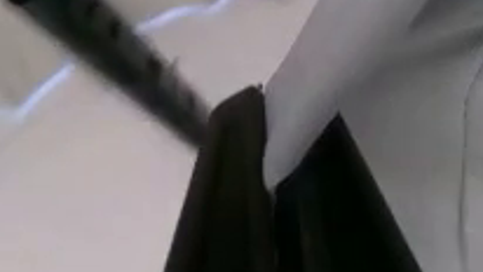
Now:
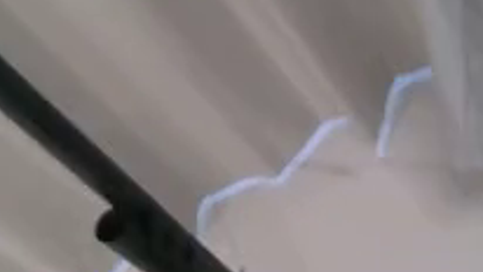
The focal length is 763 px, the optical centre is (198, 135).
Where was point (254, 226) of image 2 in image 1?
[186, 53]
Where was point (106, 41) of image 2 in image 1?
out of view
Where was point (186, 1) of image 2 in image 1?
out of view
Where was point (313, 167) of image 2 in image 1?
out of view
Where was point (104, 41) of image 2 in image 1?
out of view
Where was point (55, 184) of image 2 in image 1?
out of view
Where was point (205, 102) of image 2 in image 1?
out of view
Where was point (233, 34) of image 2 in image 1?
out of view
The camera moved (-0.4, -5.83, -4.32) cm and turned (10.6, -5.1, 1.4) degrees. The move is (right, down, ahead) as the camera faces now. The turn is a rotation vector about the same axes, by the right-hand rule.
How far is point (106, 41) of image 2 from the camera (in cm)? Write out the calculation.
In image 1: out of view, so can't triangulate
Depth ≈ 110.5 cm
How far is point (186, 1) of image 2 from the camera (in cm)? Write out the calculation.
In image 1: out of view, so can't triangulate
Depth ≈ 110.3 cm
